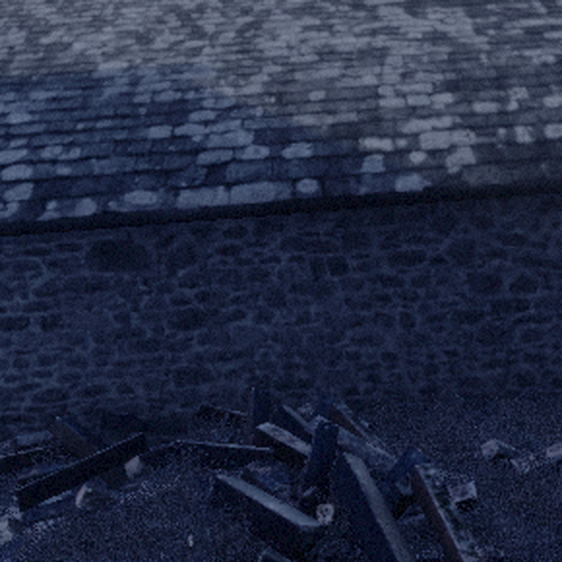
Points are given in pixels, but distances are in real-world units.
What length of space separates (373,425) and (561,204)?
321cm

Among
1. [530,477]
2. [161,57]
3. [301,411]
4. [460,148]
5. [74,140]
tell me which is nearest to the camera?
[530,477]

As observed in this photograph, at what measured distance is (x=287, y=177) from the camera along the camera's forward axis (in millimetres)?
7113

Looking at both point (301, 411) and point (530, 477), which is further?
point (301, 411)

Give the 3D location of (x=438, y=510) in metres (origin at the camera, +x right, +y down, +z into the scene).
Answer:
(1.26, 1.74, 5.09)

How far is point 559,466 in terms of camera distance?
225 inches

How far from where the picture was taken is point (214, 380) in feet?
25.3

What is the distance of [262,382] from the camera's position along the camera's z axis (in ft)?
25.1

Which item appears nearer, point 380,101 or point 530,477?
point 530,477

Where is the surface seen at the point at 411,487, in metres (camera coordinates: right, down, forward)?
(1.14, 1.69, 5.55)

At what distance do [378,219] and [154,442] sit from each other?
3.65 meters

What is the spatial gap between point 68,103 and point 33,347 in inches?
122

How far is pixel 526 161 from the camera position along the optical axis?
6658 millimetres

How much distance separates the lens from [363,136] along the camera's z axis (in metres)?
7.30

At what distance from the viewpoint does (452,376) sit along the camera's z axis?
24.0 ft

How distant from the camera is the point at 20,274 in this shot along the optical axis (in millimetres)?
7707

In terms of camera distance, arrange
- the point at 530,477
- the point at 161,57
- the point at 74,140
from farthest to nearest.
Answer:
the point at 161,57, the point at 74,140, the point at 530,477

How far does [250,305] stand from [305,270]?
74 centimetres

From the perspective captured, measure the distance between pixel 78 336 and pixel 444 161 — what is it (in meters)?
4.63

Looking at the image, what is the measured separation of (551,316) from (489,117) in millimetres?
2497

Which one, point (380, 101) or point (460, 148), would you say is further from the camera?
point (380, 101)

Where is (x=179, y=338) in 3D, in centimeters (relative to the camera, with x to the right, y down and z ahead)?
(-110, 58, 765)

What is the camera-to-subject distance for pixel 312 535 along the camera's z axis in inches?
206
